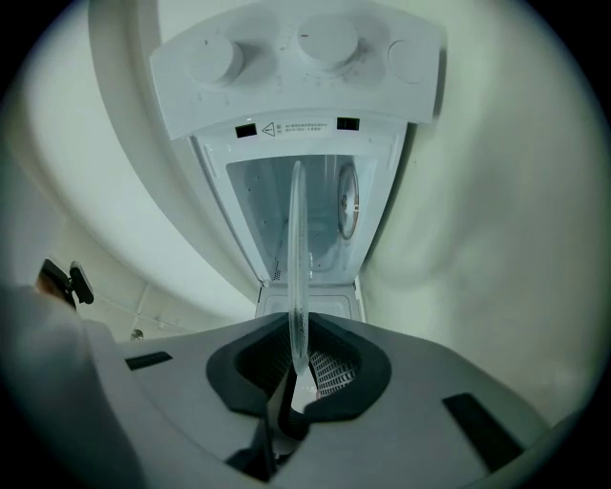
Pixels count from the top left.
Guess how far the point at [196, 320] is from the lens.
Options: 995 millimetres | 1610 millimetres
1610 millimetres

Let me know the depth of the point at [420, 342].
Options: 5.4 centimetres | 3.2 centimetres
5.4 centimetres

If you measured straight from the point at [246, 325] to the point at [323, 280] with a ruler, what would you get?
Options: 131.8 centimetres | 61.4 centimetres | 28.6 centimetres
28.6 centimetres

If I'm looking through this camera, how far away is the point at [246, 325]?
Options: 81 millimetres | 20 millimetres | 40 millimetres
81 millimetres

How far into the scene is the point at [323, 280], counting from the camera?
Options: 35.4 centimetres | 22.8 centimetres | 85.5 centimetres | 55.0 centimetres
35.4 centimetres

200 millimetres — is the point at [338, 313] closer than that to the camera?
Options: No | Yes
No

